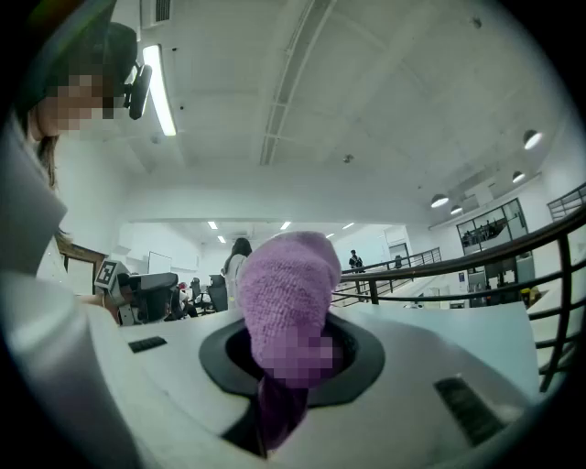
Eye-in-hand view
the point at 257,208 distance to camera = 281 centimeters
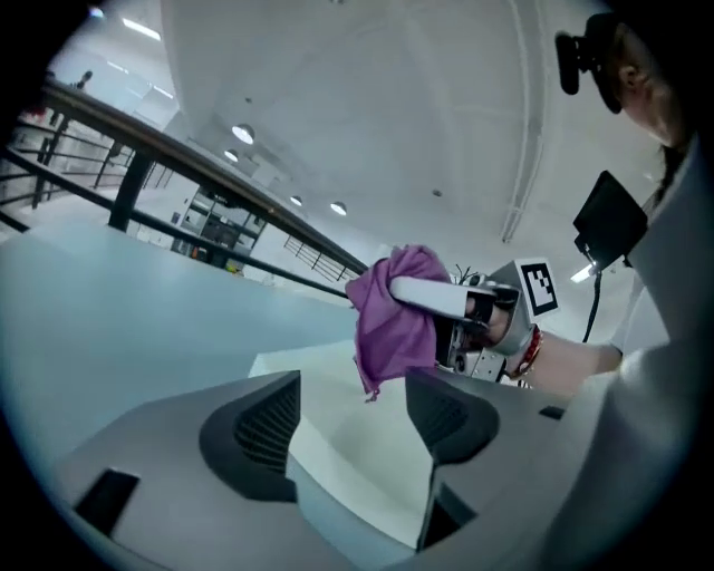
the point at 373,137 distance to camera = 261 centimeters
